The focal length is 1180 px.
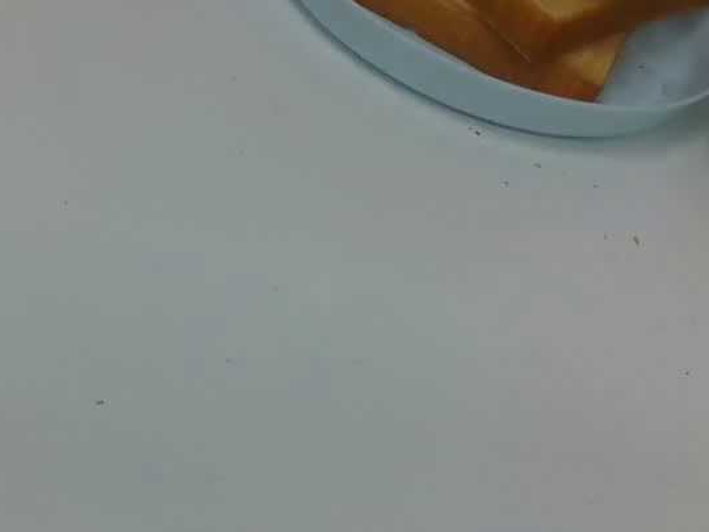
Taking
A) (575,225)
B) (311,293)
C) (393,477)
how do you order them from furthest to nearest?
(575,225)
(311,293)
(393,477)

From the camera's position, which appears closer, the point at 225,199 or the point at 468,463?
the point at 468,463

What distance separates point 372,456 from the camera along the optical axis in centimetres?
27.7

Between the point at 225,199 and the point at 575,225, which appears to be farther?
the point at 575,225

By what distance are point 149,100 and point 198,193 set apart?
40mm

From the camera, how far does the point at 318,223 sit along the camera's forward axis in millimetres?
331

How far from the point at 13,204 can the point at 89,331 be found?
0.147 ft

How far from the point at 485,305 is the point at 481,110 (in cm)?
8.5

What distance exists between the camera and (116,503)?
0.796 feet

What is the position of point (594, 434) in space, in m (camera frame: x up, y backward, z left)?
(-0.043, -0.309, -0.061)

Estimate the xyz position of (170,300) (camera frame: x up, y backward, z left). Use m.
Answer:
(-0.008, -0.290, 0.046)

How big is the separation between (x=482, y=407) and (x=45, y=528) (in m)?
0.118

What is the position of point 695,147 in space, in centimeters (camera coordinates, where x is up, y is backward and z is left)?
(4.1, -43.2, -11.9)

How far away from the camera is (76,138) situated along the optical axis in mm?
322

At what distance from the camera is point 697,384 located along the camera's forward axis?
13.34 inches

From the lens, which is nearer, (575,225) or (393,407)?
(393,407)

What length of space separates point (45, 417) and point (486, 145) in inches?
7.43

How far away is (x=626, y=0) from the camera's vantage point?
41.1cm

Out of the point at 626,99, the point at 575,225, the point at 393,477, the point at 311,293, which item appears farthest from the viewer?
the point at 626,99

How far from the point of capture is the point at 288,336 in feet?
0.971

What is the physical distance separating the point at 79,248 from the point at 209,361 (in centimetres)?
4.5

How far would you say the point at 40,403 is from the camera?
254 mm

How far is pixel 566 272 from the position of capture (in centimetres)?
35.5
